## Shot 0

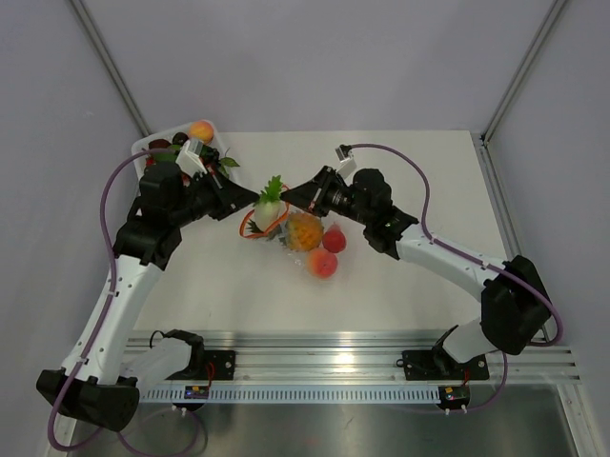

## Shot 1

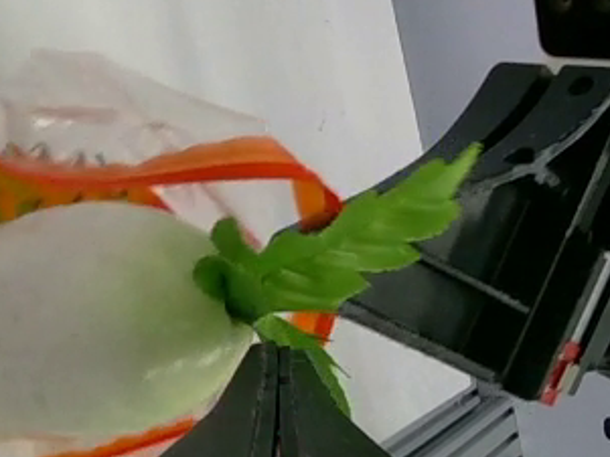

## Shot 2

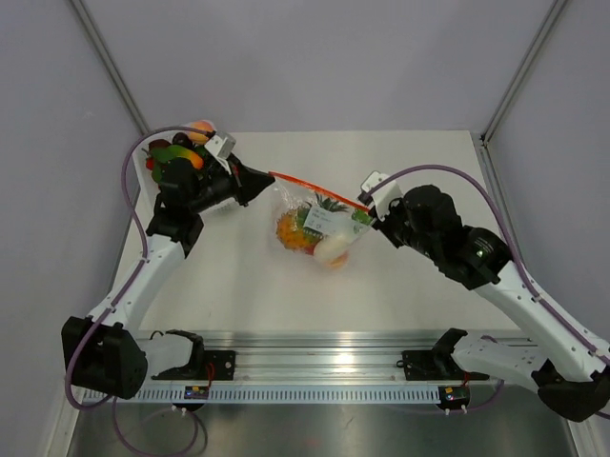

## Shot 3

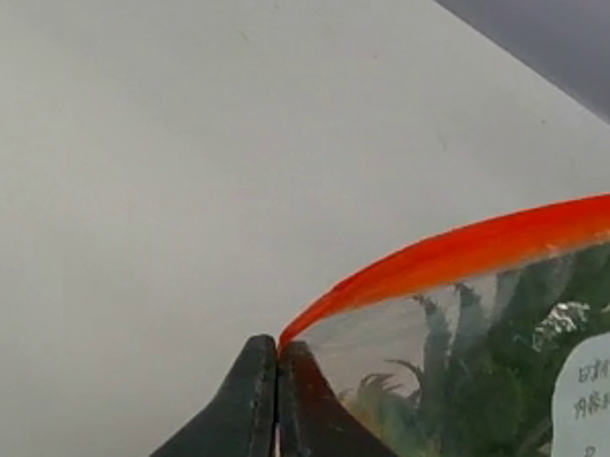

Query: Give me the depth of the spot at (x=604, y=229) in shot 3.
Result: 20.0 centimetres
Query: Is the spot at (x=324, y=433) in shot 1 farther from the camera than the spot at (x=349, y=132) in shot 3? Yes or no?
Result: No
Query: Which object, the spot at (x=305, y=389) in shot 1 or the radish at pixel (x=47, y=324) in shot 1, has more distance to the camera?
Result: The radish at pixel (x=47, y=324) in shot 1
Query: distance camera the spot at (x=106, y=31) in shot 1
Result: 54.5 centimetres
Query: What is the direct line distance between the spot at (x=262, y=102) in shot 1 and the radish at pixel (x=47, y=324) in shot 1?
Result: 50.9 centimetres
